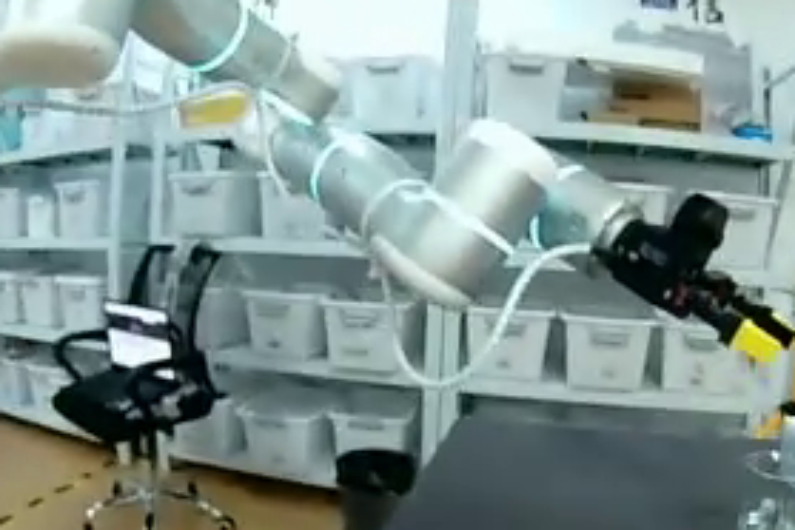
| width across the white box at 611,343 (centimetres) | 24.4 |
